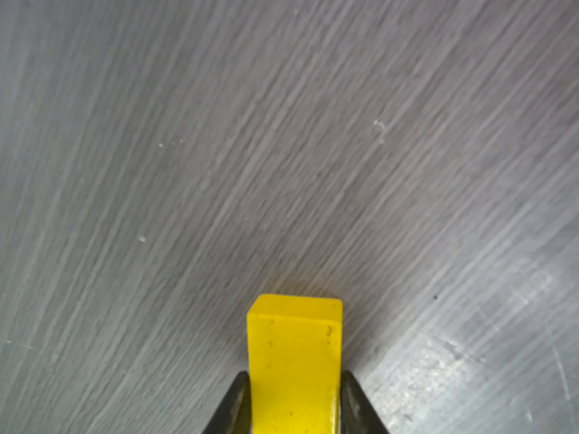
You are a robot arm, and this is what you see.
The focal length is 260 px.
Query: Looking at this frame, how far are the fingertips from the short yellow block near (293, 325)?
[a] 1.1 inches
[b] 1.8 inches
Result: [a]
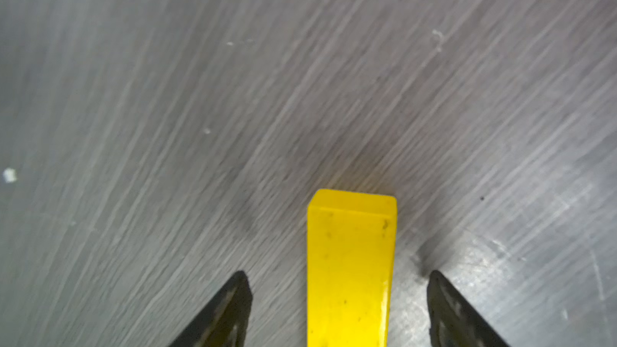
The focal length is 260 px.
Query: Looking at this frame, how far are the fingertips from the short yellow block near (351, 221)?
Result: 1.0 inches
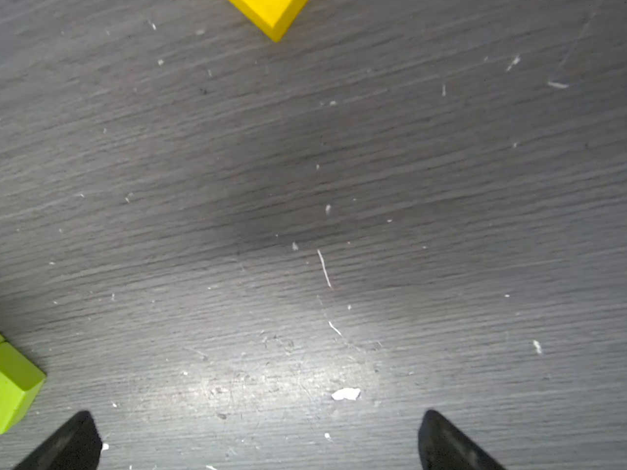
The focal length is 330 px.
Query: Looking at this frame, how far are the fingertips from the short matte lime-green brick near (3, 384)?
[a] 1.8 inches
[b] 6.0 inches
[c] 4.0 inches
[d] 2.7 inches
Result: [b]
